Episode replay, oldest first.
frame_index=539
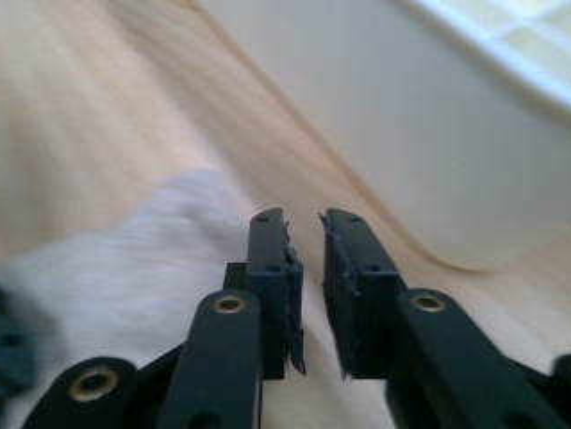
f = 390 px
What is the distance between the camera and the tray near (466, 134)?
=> 9.2 cm
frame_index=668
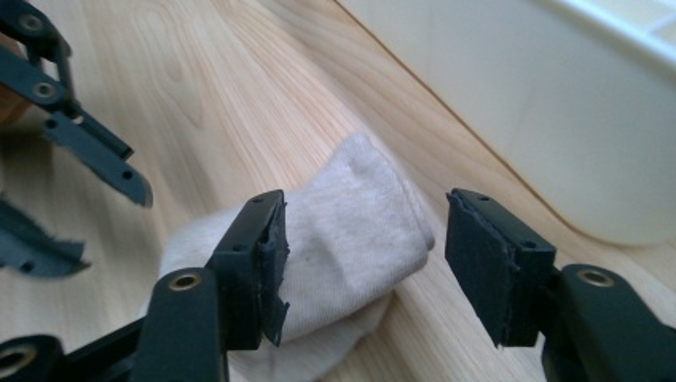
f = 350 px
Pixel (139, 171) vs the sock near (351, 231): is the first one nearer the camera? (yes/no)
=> no
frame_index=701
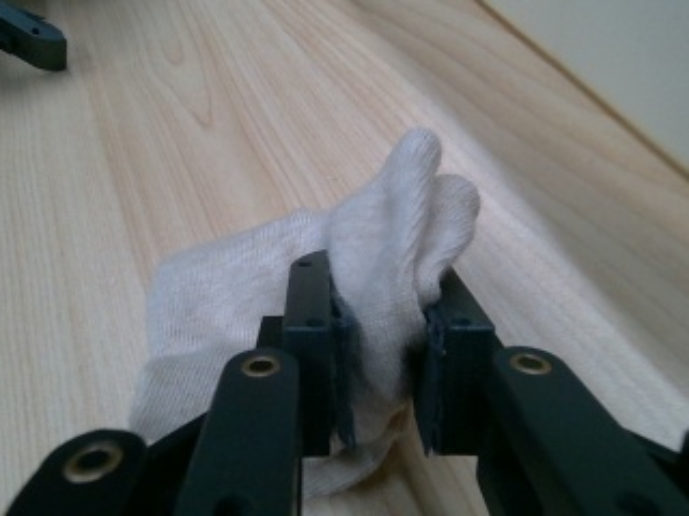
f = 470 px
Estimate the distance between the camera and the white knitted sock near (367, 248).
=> 8.7 cm
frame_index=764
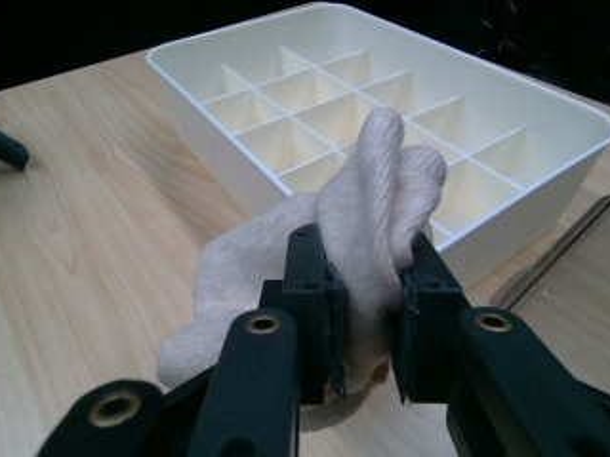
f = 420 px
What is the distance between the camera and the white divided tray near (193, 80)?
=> 36.6 cm
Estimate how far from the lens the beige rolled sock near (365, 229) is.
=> 8.4 cm
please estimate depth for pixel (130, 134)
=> 39.4 cm
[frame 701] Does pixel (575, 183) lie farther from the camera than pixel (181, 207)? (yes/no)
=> no
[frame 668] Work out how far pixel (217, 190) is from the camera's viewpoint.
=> 16.8 cm
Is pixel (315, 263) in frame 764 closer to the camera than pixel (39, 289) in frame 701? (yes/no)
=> yes
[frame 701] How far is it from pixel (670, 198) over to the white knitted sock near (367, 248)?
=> 9.6 cm
